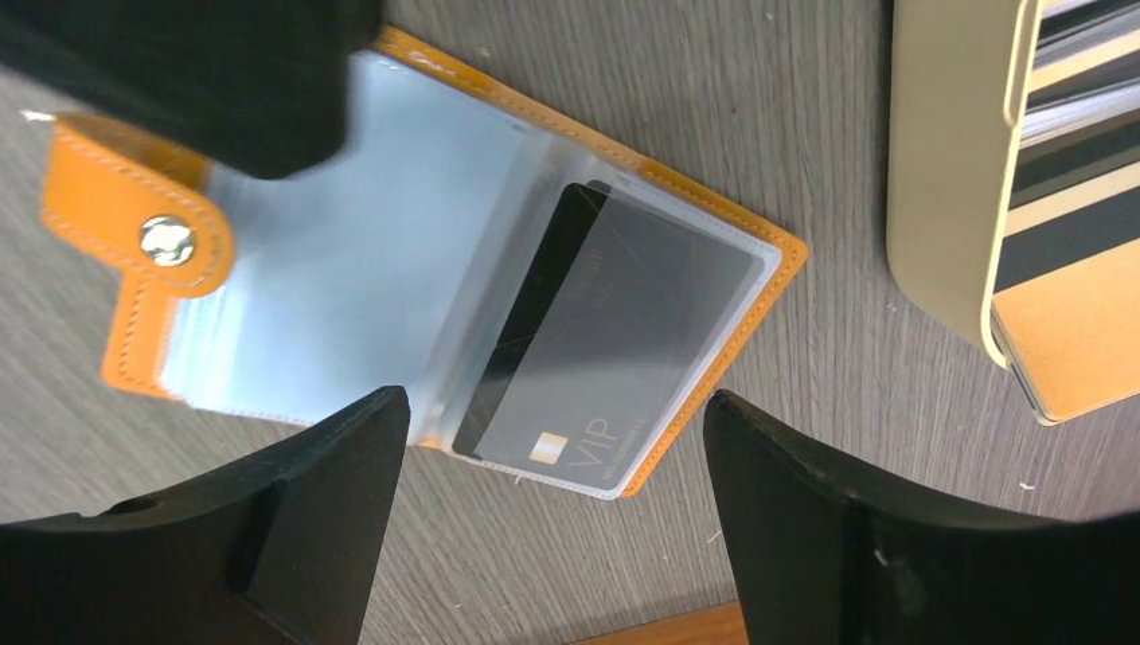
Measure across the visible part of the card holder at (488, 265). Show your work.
Actual size ≈ 17.2 cm
Edge pixels: (50, 164), (758, 322)
Apparent size = √((758 - 50)² + (322 - 164)²) = 725 px
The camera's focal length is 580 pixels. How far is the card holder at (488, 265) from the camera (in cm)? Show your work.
Depth = focal length × actual size / apparent size = 580 × 17.2 / 725 = 13.8 cm
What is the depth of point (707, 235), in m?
0.147
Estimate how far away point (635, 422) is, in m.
0.170
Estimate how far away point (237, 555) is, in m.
0.072
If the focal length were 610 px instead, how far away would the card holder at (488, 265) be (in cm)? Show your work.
Depth = focal length × actual size / apparent size = 610 × 17.2 / 725 = 14.5 cm
